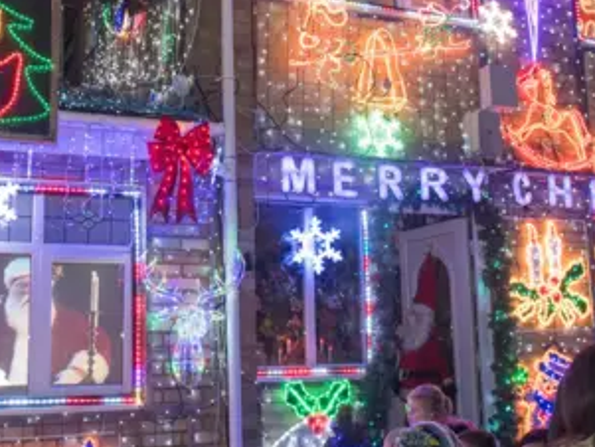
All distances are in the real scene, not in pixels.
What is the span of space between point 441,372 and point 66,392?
4.30 m

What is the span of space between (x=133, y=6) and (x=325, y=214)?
11.4ft

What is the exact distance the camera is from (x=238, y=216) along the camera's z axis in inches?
352

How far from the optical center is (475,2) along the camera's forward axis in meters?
10.9

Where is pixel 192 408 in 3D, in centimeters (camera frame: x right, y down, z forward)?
(-101, 177, 867)

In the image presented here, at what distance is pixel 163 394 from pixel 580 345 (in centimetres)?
518

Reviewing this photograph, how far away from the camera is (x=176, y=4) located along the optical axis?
32.7ft

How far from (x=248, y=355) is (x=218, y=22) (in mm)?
3479

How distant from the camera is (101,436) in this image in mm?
8239

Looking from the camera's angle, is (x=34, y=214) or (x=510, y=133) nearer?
(x=34, y=214)

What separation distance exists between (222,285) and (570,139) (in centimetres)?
496

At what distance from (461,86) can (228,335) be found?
14.0 feet

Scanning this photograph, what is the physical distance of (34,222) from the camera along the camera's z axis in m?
8.36

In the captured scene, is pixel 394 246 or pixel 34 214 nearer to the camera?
pixel 34 214

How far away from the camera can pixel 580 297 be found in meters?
10.9

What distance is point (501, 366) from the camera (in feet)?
33.6

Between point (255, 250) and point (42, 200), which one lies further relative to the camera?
point (255, 250)

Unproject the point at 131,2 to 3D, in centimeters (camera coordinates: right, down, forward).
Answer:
(-206, -273, 1102)

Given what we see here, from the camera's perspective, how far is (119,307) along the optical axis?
8640mm

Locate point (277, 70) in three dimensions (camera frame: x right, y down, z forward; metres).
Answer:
(-0.21, -1.65, 9.62)

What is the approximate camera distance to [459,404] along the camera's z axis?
34.9 ft
